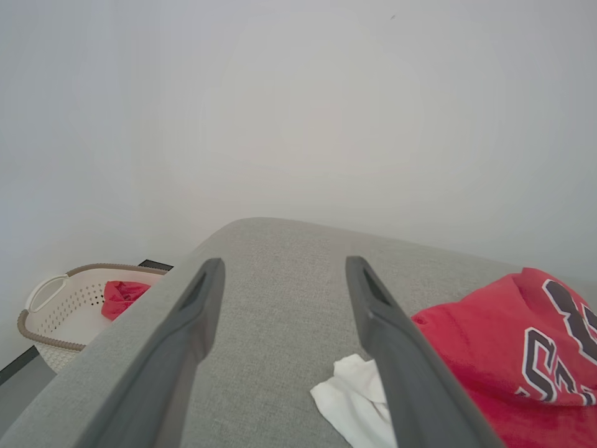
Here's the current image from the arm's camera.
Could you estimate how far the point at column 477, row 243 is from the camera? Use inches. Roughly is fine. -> about 26 inches
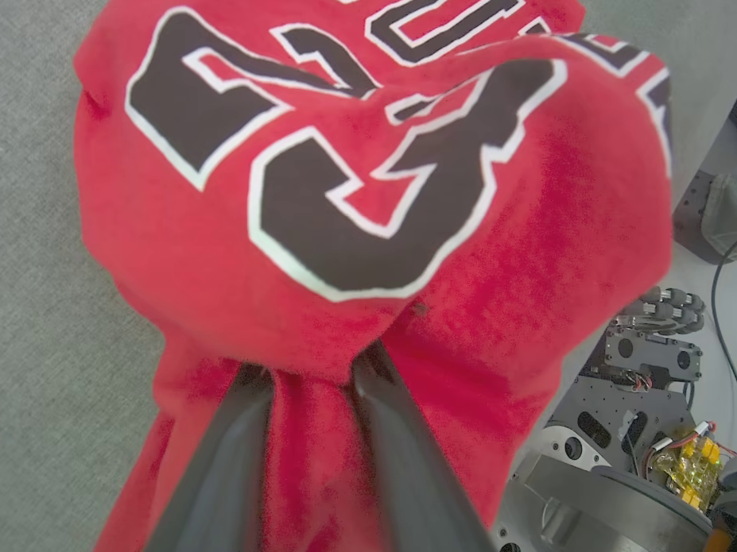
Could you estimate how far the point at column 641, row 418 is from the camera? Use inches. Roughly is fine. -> about 18 inches
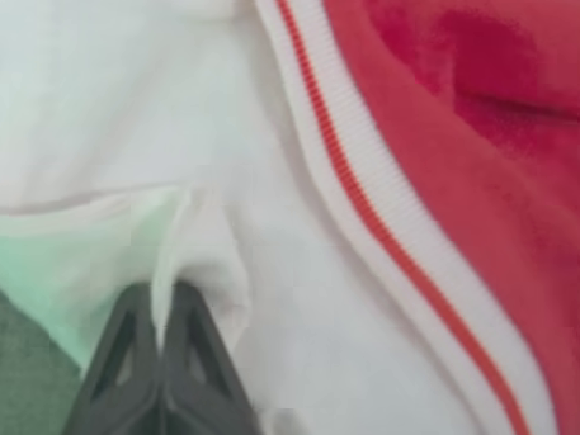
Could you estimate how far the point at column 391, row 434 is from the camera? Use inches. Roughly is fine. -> about 4 inches
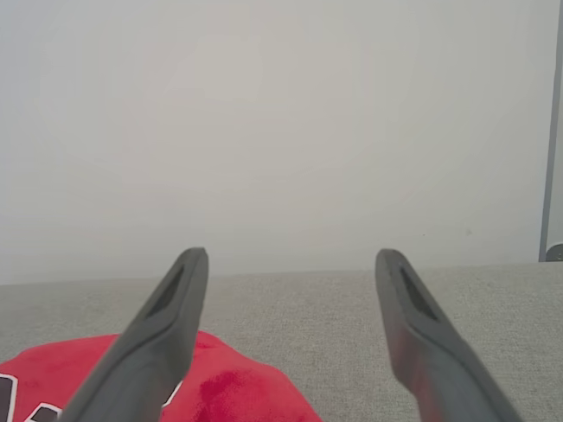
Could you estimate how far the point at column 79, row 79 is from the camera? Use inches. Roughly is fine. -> about 24 inches
